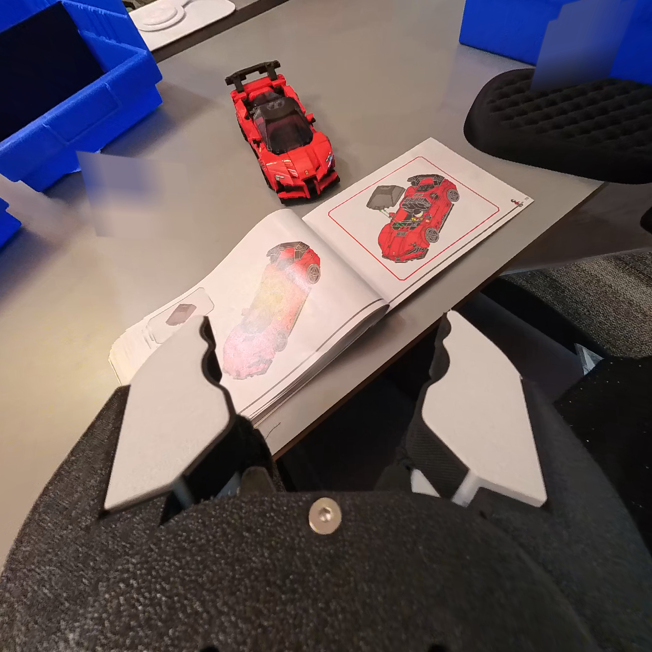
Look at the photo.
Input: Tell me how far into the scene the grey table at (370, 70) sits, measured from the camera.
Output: Around 355 mm
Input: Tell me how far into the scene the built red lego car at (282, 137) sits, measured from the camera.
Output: Around 266 mm
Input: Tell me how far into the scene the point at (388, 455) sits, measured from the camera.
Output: Around 287 mm
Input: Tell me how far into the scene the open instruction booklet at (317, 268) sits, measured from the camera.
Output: Around 208 mm
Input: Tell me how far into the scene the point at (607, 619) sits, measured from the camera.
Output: Around 41 mm
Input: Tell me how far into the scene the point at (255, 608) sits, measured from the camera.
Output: Around 40 mm
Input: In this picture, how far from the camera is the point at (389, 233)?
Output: Around 243 mm
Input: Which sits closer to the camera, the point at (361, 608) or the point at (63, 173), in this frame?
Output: The point at (361, 608)
